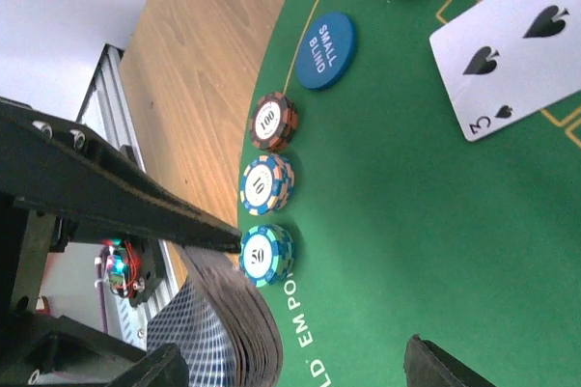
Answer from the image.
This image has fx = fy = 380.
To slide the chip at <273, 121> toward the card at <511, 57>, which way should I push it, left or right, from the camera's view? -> Right.
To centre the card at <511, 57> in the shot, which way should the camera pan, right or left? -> Right.
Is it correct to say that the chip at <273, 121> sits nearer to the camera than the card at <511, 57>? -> No.
